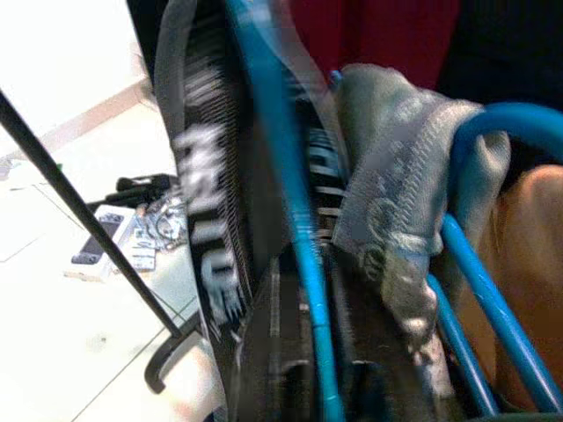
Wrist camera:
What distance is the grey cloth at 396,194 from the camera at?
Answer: 10.3 centimeters
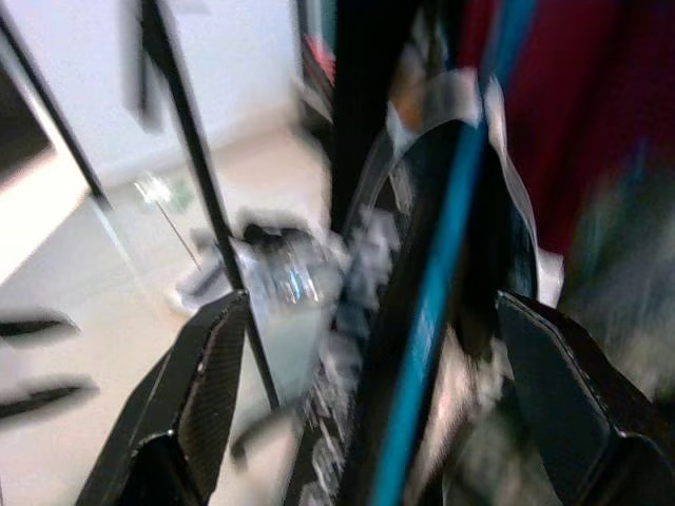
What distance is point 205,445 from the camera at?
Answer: 7.8 centimeters
